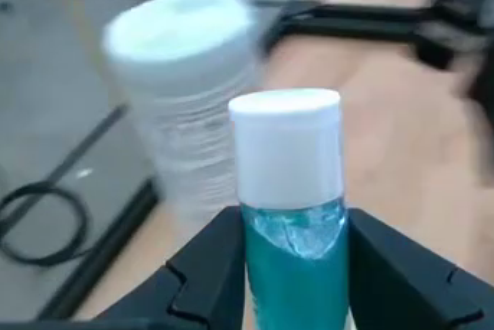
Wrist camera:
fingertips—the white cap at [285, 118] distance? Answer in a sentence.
From the end effector fingertips to the white cap at [285, 118] it is 3.4 centimetres.

